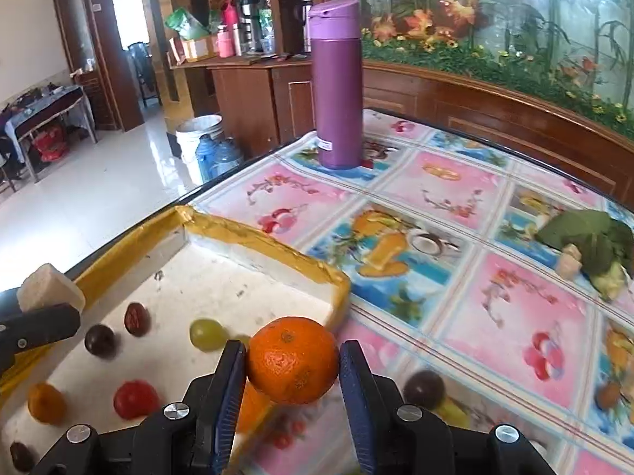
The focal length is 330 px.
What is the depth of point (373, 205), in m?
0.351
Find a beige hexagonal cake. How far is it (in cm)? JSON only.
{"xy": [44, 290], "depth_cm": 13.6}
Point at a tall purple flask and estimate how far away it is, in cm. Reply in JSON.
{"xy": [336, 85], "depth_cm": 34.9}
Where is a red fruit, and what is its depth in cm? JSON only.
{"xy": [136, 398], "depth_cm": 18.6}
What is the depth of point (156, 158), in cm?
243.4
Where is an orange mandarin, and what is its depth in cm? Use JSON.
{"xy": [293, 359], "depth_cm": 10.8}
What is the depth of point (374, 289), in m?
0.266
